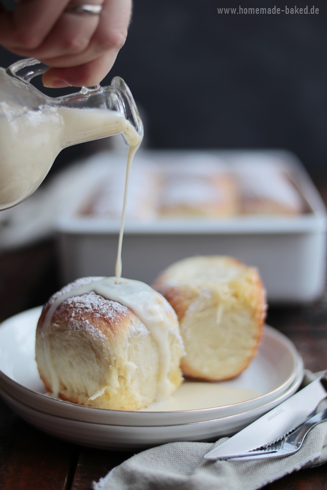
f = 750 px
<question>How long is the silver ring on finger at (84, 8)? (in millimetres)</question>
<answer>18 millimeters.</answer>
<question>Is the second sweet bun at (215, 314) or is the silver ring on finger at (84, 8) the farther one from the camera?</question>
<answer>The second sweet bun.</answer>
